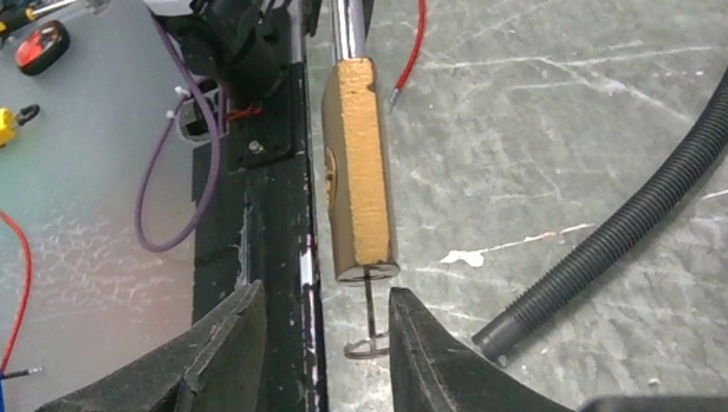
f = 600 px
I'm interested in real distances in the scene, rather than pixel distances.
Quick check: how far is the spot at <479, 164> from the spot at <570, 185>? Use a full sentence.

Measured in 3D, the distance from the spot at <479, 164> to the spot at <570, 185> is 0.075 m.

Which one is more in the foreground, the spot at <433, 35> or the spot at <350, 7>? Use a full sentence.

Of the two, the spot at <433, 35> and the spot at <350, 7>, the one nearest the camera is the spot at <350, 7>.

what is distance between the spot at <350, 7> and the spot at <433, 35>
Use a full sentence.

distance from the spot at <350, 7> to the spot at <433, 35> is roughly 0.441 m

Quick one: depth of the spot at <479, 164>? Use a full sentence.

Measured from the camera, the spot at <479, 164> is 0.498 m away.

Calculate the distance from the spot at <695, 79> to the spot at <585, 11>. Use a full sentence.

A string stretched from the spot at <695, 79> to the spot at <585, 11> would measure 0.114 m.

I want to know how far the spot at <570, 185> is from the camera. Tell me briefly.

The depth of the spot at <570, 185> is 0.460 m.

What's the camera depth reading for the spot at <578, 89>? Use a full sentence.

Measured from the camera, the spot at <578, 89> is 0.495 m away.

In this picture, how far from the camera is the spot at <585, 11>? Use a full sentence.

The distance between the lens and the spot at <585, 11> is 0.528 m.

